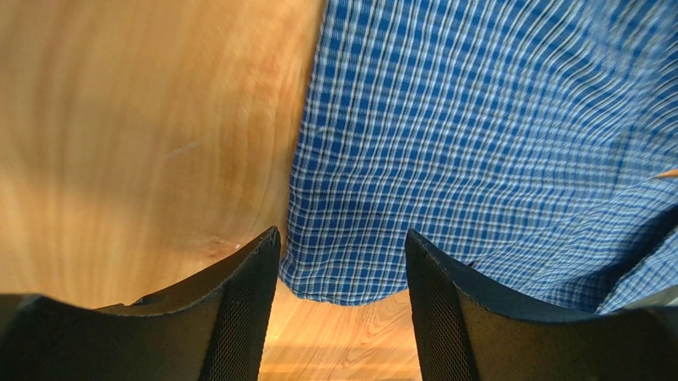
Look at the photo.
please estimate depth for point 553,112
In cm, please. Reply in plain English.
15.4 centimeters from the camera.
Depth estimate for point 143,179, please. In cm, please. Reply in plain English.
The camera is 12.5 centimeters from point 143,179.
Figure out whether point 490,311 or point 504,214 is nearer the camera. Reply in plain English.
Pretty sure it's point 490,311.
